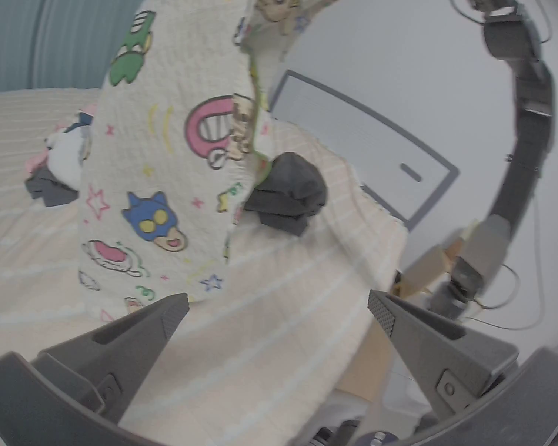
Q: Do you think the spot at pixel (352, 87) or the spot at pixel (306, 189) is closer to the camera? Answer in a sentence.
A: When the spot at pixel (352, 87) and the spot at pixel (306, 189) are compared by distance to the camera, the closer is the spot at pixel (306, 189).
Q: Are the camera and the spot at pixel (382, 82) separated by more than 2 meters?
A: No.
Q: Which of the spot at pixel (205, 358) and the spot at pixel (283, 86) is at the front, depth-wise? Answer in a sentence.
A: Of the spot at pixel (205, 358) and the spot at pixel (283, 86), the shallower in depth is the spot at pixel (205, 358).
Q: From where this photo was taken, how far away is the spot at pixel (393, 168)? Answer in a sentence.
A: The spot at pixel (393, 168) sits 1.018 meters from the camera.
